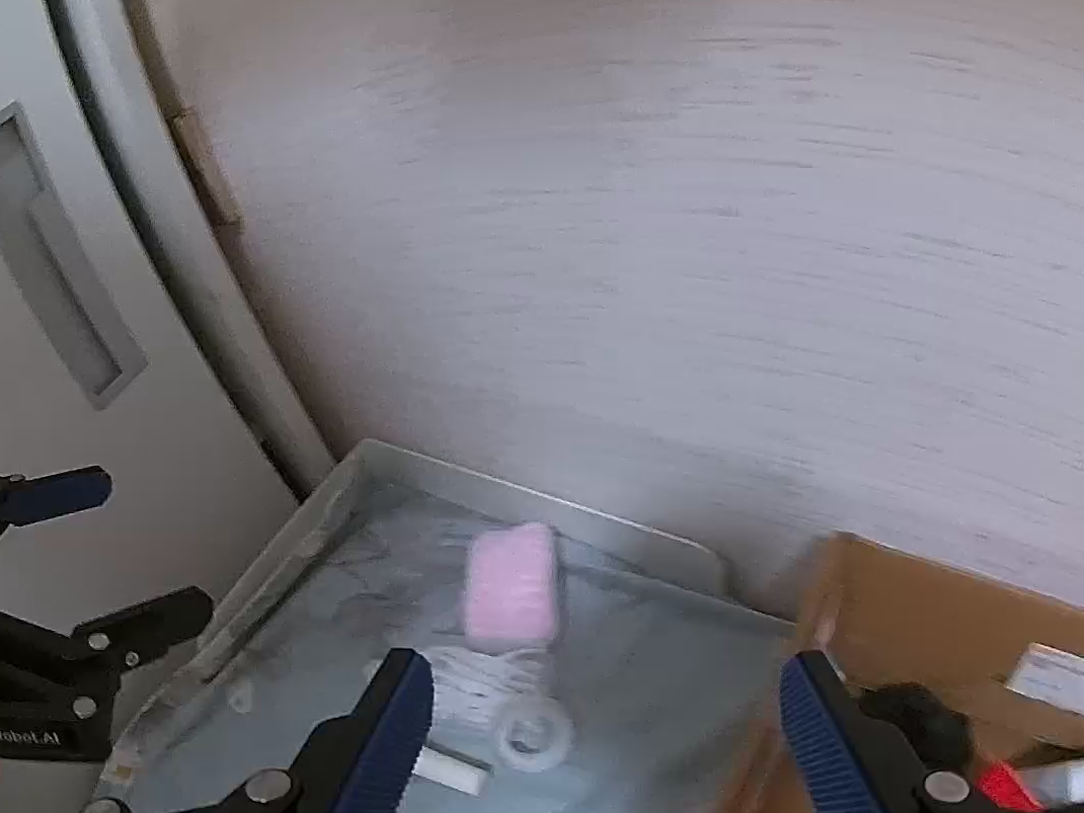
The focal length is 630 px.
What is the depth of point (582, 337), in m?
0.262
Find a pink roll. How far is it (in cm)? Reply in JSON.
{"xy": [514, 587], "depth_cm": 33.1}
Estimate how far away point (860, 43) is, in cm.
12.6
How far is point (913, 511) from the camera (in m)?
0.242
